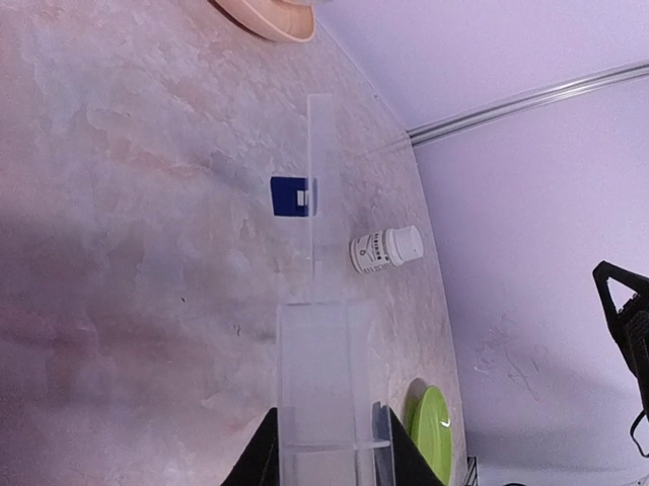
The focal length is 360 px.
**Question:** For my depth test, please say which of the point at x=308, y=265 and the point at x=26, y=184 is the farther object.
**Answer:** The point at x=308, y=265.

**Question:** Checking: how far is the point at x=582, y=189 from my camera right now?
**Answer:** ~0.609 m.

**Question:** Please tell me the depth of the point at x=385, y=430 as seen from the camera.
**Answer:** ~0.076 m.

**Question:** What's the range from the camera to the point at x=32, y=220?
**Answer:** ~0.097 m.

